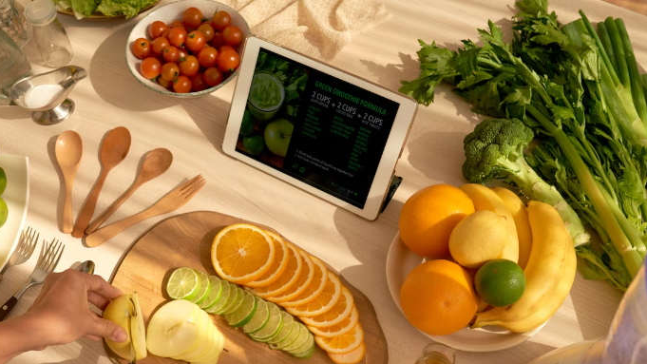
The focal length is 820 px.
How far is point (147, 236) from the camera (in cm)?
105.7
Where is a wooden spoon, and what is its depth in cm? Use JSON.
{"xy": [108, 162], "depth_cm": 112.3}
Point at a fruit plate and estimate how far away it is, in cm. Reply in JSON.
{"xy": [461, 337], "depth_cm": 97.5}
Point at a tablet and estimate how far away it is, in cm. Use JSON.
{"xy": [317, 127], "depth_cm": 104.8}
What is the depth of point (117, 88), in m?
1.207
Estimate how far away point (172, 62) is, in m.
1.153
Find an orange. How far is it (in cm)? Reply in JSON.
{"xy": [439, 297], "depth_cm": 91.7}
